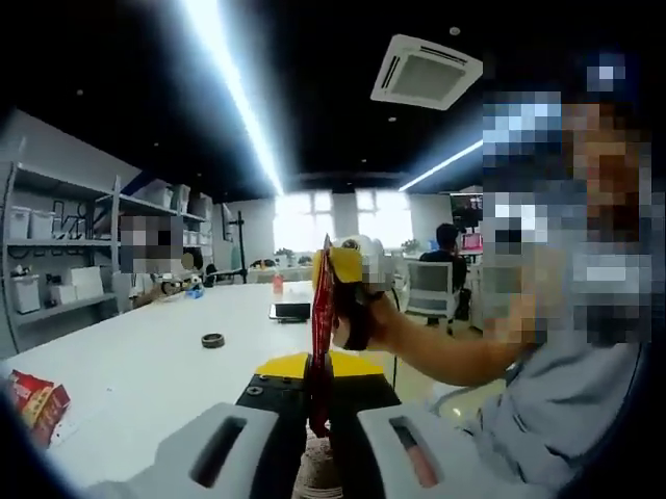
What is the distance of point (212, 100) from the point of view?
1741 millimetres

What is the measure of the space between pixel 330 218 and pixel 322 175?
1281 mm

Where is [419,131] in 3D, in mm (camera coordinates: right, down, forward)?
(1390, -1777, 2692)

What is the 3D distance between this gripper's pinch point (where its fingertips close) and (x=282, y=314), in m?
0.762

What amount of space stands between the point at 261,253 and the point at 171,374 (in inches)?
196.56

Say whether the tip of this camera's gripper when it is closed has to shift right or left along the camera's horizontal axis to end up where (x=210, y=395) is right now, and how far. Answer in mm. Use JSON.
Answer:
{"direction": "left", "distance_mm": 236}

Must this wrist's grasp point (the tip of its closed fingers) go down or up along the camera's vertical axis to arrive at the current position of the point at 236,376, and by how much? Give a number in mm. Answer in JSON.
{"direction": "down", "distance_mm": 243}

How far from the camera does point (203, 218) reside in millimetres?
3952

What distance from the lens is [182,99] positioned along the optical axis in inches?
60.71

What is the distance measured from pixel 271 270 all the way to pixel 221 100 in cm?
236.6

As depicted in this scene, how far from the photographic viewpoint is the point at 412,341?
0.284 m

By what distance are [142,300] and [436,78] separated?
296.9 centimetres

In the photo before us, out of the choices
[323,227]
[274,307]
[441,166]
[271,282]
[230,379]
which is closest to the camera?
[230,379]

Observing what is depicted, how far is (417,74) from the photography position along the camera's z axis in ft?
4.422

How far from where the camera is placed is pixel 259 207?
5.341 m

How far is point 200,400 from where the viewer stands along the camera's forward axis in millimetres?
309

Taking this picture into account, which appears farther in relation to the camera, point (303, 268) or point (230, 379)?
point (303, 268)

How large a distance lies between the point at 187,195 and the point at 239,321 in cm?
352.9

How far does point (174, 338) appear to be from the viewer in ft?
1.985

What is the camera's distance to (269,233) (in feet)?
17.337

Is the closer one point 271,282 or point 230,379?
point 230,379

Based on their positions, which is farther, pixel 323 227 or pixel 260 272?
pixel 323 227

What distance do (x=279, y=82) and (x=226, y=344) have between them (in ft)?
7.534

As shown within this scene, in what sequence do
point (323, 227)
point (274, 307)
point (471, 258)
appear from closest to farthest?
point (274, 307) → point (471, 258) → point (323, 227)

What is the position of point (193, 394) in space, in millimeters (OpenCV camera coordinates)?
(-279, 301, 324)

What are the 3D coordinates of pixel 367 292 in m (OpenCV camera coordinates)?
(0.052, 0.051, 0.267)

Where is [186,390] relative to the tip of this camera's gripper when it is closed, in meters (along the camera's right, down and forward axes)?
(-0.300, 0.252, 0.208)
